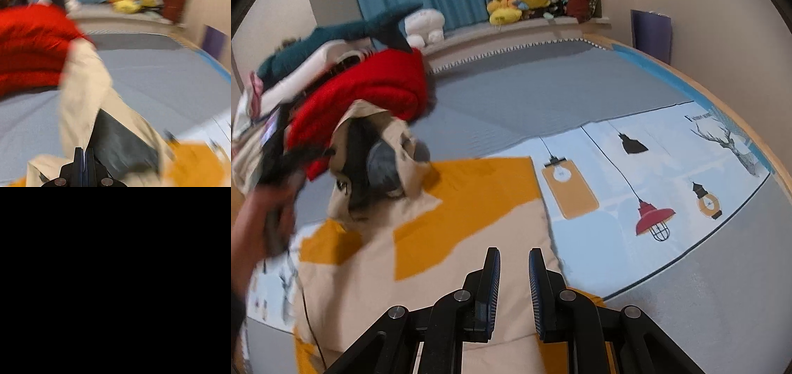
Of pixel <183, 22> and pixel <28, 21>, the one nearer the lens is pixel <28, 21>.
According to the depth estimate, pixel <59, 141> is 309 millimeters from the camera.
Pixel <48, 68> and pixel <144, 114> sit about 316 millimeters from each other.
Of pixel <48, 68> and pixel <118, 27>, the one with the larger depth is pixel <118, 27>.
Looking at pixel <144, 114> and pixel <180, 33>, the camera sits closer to pixel <144, 114>.
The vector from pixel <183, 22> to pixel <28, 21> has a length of 1238 millimeters.
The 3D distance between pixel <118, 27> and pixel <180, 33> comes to 600 millimeters.
